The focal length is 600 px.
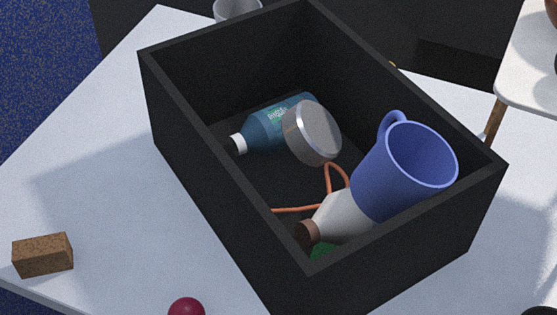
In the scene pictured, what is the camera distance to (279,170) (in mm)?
839

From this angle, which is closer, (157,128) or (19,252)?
(19,252)

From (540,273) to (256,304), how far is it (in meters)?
0.355

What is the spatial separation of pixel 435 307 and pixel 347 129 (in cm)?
29.0

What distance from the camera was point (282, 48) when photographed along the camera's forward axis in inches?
34.34

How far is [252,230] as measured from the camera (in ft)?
2.048

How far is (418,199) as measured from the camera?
61.0 cm

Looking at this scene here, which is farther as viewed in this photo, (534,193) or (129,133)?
(129,133)

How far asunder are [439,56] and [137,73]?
1507mm

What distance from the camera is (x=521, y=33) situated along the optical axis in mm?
691

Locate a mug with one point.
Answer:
(414, 156)

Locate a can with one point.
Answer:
(311,133)

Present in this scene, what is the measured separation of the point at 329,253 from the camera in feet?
1.814

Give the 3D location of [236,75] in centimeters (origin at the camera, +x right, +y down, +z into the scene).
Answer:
(-6.0, -11.8, 85.6)

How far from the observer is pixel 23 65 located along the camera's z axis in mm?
1071

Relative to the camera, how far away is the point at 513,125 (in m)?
0.916

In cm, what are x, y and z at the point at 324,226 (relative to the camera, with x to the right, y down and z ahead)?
(5.1, 7.6, 65.1)

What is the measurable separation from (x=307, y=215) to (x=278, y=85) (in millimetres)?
235

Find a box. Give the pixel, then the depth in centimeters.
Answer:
[42, 255], 69.3 centimeters

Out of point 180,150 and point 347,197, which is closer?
point 347,197
